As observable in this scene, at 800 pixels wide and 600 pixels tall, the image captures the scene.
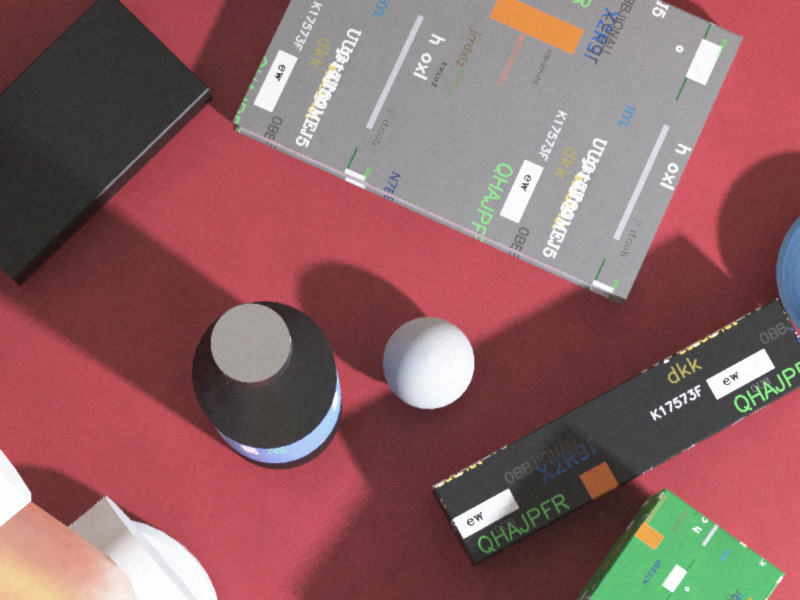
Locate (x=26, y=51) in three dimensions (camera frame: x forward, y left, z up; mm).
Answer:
(1124, 182, 121)

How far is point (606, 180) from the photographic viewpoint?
1.10 metres

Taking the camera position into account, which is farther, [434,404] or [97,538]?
[434,404]

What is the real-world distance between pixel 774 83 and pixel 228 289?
0.929 feet

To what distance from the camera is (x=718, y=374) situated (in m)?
1.06

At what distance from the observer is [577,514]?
109.1cm

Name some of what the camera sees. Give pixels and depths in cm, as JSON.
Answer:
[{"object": "book", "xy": [501, 116], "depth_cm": 110.1}, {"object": "box", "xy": [622, 433], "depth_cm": 105.9}]

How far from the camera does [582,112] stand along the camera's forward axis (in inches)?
43.35

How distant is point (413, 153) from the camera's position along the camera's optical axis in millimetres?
1098

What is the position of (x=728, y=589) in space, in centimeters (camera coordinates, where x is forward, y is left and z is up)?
(101.3, -14.4, -12.7)

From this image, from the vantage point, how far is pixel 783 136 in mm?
1119

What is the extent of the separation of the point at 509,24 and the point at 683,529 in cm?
26.0

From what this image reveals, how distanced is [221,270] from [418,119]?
11.9 centimetres

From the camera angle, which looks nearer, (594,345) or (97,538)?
(97,538)

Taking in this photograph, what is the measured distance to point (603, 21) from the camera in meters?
1.11

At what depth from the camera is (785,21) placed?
1.13 meters

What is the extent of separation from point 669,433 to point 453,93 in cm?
19.2
